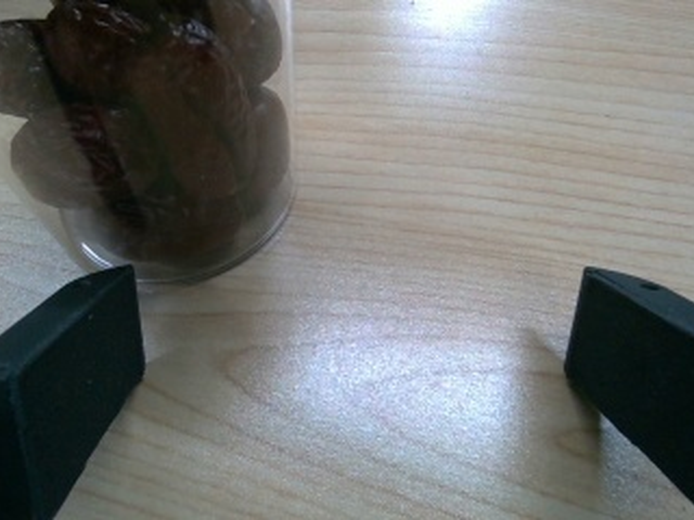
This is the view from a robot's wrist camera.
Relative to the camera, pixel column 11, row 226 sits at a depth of 15.3 centimetres.
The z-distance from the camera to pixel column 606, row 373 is 9.4 centimetres.
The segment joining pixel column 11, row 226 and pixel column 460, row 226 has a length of 15.2 centimetres.
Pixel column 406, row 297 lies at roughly 14.5 centimetres from the camera.
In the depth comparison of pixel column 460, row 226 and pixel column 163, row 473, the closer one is pixel column 163, row 473.
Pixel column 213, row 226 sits 12.8 centimetres from the camera.
